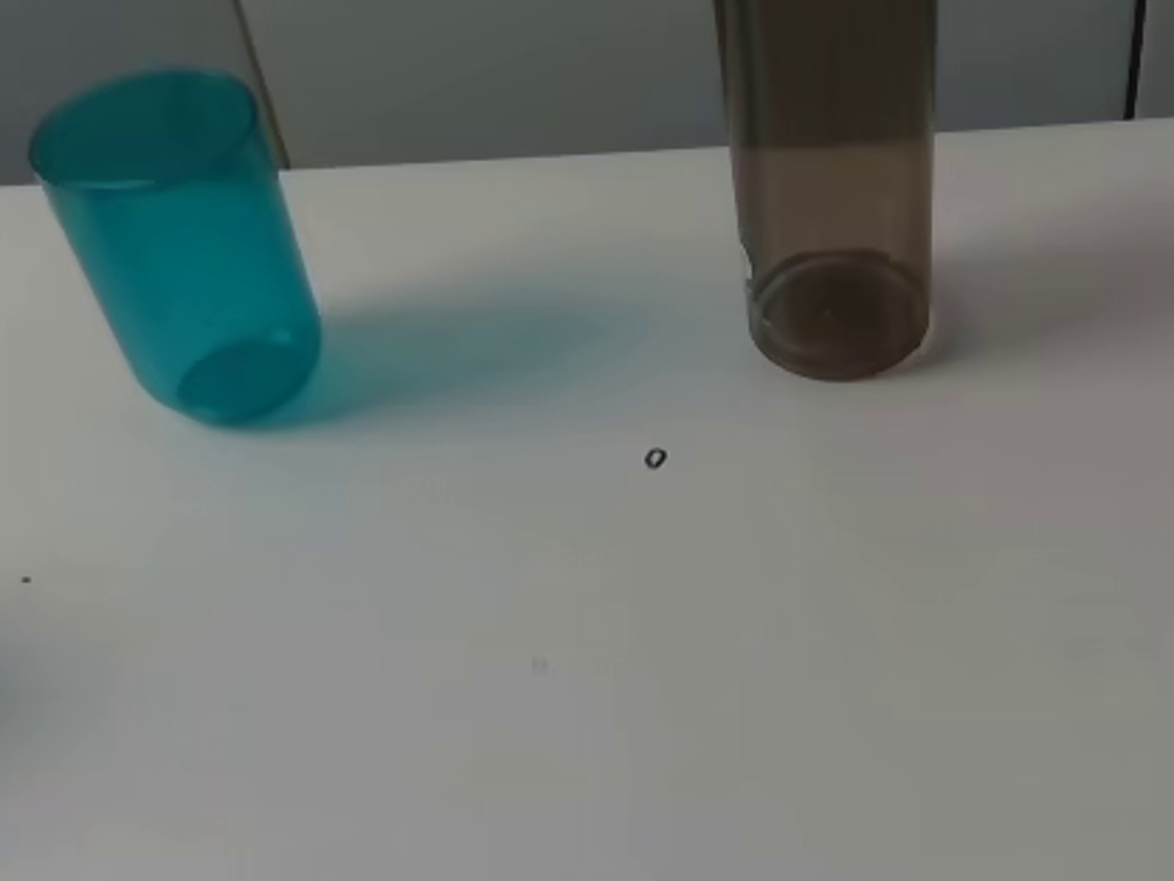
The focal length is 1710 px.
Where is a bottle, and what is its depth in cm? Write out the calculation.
Location: (826, 37)
Edge pixels: (733, 167), (930, 167)
Size in the image = 930 - 733 = 197 px
Real size ≈ 5.8 cm
Distance = focal length × real size / size in the image = 1710 × 5.8 / 197 = 50.3 cm
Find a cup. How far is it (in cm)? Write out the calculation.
Location: (156, 167)
Edge pixels: (96, 292), (283, 200)
Size in the image = √((283 - 96)² + (292 - 200)²) = 208 px
Real size ≈ 6.2 cm
Distance = focal length × real size / size in the image = 1710 × 6.2 / 208 = 51.0 cm
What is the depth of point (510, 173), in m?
0.64
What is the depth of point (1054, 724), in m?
0.45
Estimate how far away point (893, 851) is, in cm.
42.5
